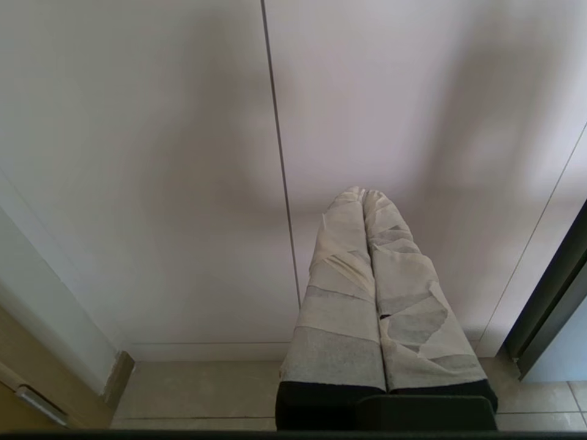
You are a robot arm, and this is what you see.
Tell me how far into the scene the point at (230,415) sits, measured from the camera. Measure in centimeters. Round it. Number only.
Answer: 102
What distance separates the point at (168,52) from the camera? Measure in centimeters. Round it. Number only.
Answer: 51
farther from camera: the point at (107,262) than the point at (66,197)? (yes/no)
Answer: Yes
